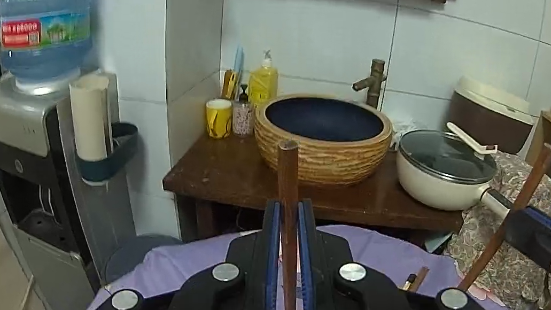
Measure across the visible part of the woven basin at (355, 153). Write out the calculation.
Physical size ≈ 34.1 cm
Opposite edges: (255, 134), (388, 146)
Size in pixels = √((388 − 255)² + (146 − 134)²) = 134 px
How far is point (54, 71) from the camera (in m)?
0.614
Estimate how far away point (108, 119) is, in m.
0.630
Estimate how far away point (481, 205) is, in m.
0.746
